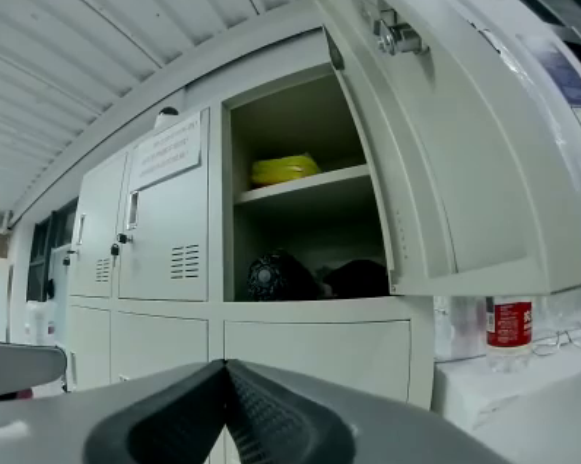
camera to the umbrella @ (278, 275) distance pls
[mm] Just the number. 309
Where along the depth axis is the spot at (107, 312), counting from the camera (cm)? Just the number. 37.2
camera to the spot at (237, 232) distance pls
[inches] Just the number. 15.8
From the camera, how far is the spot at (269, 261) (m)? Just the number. 0.317
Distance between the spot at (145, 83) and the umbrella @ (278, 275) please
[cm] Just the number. 167.7
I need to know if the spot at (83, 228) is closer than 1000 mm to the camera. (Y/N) Y.
